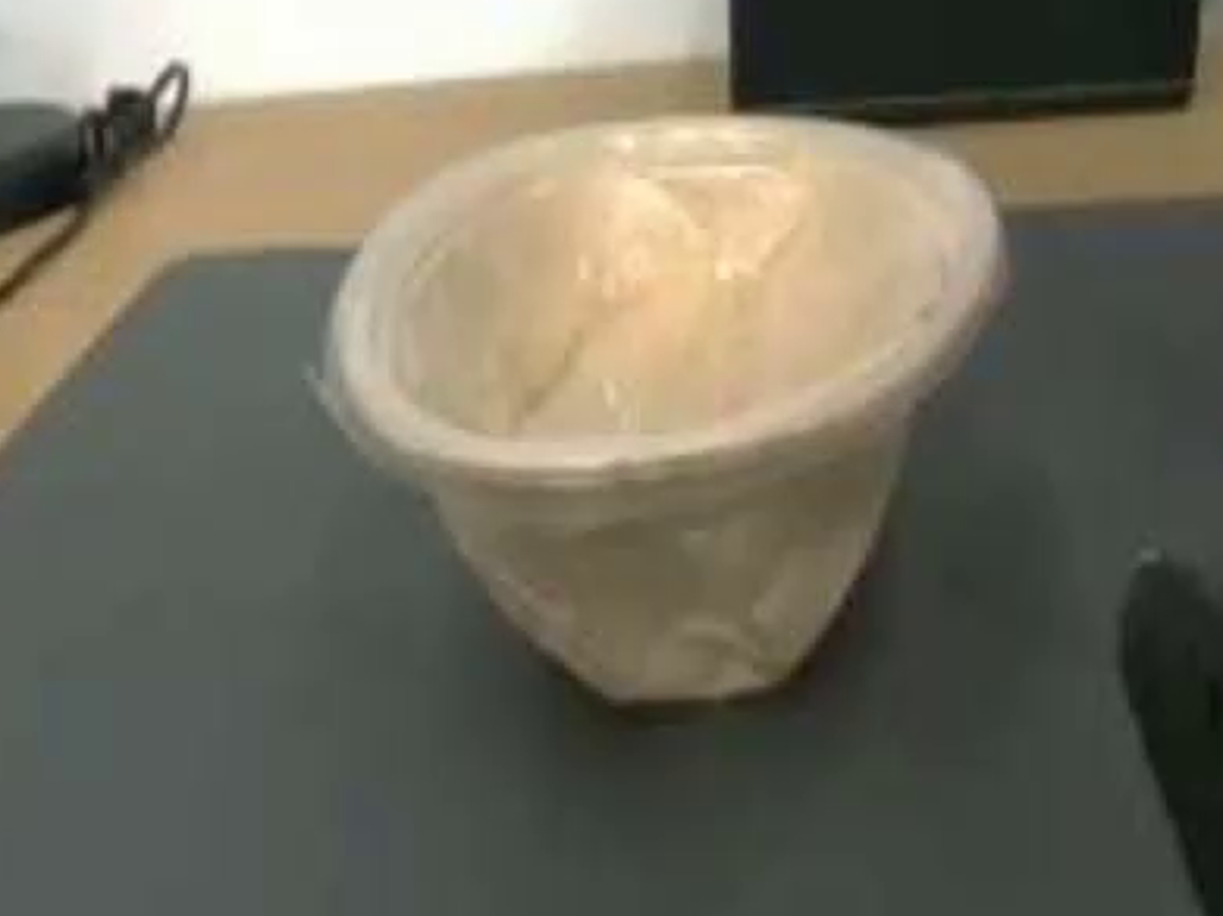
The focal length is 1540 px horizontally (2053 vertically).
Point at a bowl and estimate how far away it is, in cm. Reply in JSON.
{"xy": [666, 368], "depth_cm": 41.1}
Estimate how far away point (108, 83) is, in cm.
91.6
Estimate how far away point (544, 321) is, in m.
0.41
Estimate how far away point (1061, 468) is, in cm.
40.6
